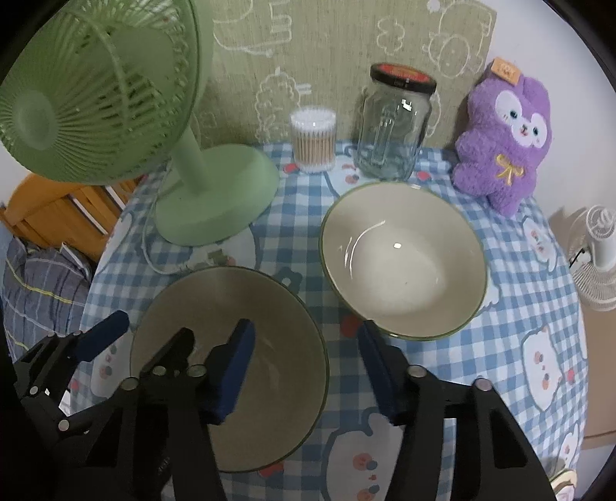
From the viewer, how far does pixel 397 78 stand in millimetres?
159

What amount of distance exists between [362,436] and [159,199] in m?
0.337

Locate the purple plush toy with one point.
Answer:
(504,142)

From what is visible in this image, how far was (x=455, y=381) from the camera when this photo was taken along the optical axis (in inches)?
6.29

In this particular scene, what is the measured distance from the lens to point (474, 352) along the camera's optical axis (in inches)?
6.67

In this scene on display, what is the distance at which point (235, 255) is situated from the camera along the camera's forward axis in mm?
231

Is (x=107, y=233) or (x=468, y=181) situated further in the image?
(x=107, y=233)

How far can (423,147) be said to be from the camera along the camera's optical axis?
1.014 feet

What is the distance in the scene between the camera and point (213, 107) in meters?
0.263

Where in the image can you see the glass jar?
(397, 123)

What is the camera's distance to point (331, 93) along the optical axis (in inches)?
9.91

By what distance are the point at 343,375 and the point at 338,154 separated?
274 millimetres

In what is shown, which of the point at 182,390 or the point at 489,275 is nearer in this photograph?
the point at 182,390

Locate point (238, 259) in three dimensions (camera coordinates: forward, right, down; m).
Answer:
(0.229, -0.066, -0.005)

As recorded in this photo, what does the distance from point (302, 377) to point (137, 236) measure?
27.3 cm

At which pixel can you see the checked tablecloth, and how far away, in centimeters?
(300,239), 23.7 centimeters

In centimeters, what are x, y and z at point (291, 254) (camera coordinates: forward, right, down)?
(22.9, -1.4, -1.0)

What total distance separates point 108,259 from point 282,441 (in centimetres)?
30.5

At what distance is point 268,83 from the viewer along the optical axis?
240 mm

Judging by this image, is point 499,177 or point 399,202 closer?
point 399,202
